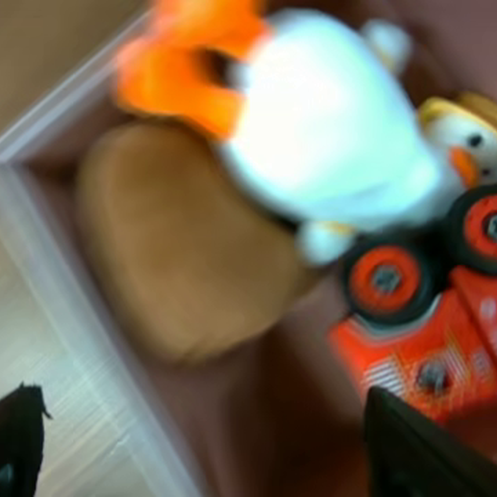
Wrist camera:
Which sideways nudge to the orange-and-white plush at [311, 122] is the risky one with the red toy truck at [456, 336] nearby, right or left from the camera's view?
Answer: Right
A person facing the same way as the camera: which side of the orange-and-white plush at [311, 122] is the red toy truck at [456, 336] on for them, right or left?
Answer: Right
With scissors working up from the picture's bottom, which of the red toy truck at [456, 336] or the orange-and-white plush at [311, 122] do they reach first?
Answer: The red toy truck
